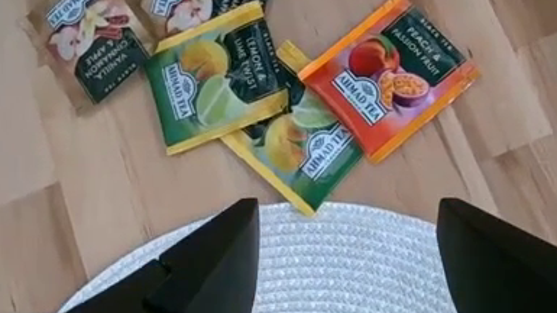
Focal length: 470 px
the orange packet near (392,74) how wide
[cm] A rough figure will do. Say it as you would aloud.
Seven centimetres.

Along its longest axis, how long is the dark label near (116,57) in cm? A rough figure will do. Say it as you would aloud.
Four centimetres.

